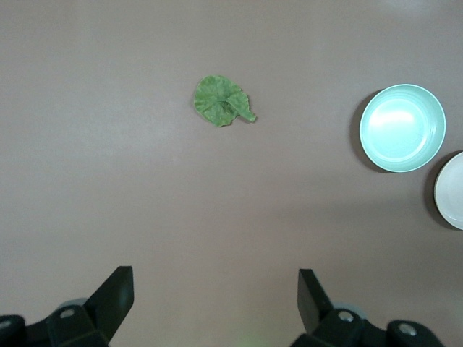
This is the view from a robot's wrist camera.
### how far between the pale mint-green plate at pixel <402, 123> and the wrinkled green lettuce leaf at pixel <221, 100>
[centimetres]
roughly 42.6 centimetres

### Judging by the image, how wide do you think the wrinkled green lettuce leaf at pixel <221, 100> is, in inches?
roughly 4.8 inches

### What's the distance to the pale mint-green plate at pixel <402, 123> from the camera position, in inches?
roughly 25.6 inches

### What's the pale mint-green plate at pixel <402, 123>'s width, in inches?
roughly 7.7 inches

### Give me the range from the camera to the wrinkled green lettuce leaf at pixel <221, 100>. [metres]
roughly 0.634 metres

